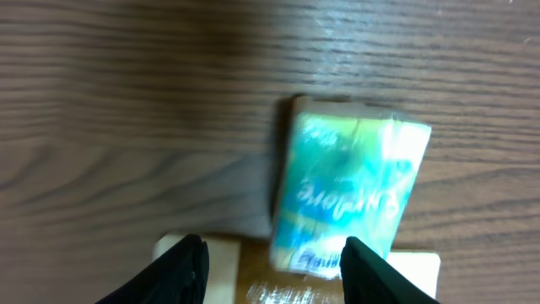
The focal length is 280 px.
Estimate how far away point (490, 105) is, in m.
0.121
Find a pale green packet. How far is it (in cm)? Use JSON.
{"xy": [357, 143], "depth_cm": 10.5}
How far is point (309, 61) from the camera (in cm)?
11.3
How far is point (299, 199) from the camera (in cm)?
11.5
